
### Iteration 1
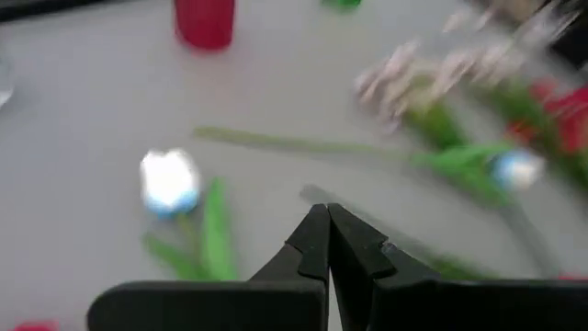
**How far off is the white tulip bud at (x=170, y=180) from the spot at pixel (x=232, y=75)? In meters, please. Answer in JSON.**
{"result_m": 0.140}


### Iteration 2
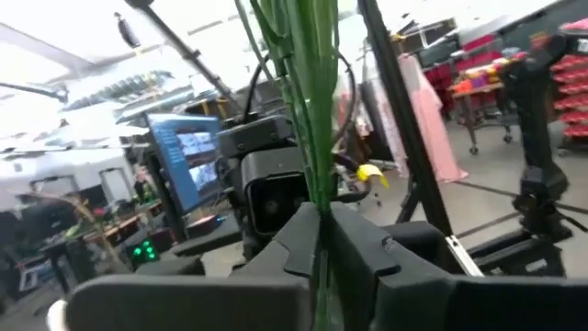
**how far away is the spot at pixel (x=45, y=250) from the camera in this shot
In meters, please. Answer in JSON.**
{"result_m": 3.598}

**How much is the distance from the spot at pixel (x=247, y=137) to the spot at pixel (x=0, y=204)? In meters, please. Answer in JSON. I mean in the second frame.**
{"result_m": 4.799}

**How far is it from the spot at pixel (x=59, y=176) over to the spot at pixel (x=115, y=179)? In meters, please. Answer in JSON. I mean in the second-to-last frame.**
{"result_m": 0.036}

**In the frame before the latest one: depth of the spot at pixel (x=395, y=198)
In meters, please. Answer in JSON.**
{"result_m": 0.274}

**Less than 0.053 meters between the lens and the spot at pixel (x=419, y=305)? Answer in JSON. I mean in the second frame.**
{"result": true}

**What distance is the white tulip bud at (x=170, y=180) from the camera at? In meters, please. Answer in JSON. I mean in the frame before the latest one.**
{"result_m": 0.201}

